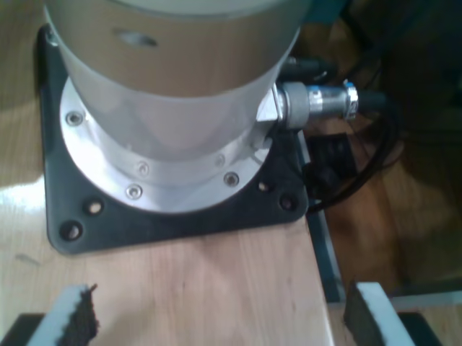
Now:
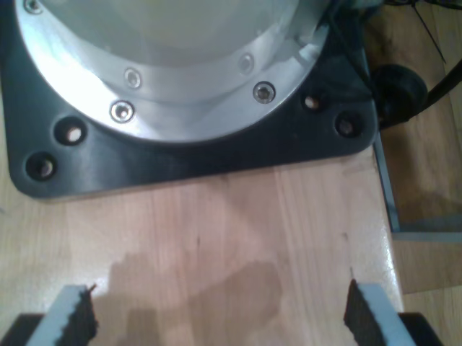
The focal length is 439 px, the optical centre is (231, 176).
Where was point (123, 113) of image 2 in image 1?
[134, 193]
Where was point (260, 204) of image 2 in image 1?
[228, 257]
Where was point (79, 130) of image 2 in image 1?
[99, 205]
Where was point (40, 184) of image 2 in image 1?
[68, 243]
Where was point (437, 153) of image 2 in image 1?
[377, 233]
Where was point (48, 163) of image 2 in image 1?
[75, 228]
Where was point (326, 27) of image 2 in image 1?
[270, 139]
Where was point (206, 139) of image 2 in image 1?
[192, 210]
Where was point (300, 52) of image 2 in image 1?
[254, 154]
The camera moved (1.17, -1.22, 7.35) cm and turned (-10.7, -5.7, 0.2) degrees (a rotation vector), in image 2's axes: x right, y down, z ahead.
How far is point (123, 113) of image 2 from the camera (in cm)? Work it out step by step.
Same point in image 1: (134, 193)
Lens distortion: small
With the camera's turn undone = (134, 193) rotated by (10.7, 5.7, -0.2) degrees = (178, 111)
Disparity in x = 178 - 123 = 55 px
Pixels from centre = 178 - 231 = -53 px
Depth = (focal length * move right - pixels from centre * move ahead) / disparity = (439 * 1.17 - (-53) * 7.35) / 55 = (513.63 - (-389.55)) / 55 = 903.18 / 55 = 16.4 cm
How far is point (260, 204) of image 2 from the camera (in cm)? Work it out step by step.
Same point in image 1: (228, 257)
Lens distortion: small
With the camera's turn undone = (228, 257) rotated by (10.7, 5.7, -0.2) degrees = (272, 174)
Disparity in y = 174 - 204 = -30 px
Pixels from centre = 174 - 176 = -2 px
Depth = (focal length * move down - pixels from centre * move ahead) / disparity = (439 * (-1.22) - (-2) * 7.35) / (-30) = (-535.58 - (-14.7)) / (-30) = -520.88 / (-30) = 17.4 cm
